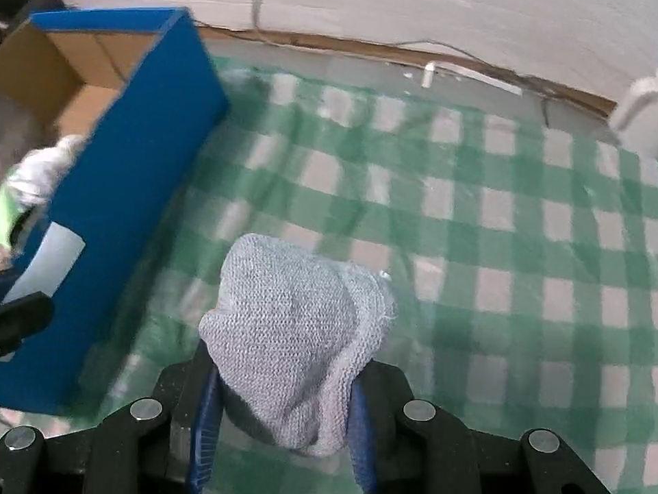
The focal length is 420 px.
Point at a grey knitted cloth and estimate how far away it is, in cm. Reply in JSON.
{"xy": [294, 327], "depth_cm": 9.3}
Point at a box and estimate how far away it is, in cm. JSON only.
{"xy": [130, 79], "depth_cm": 24.8}
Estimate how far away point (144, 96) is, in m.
0.266
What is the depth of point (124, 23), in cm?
31.2
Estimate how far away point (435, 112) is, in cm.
34.2
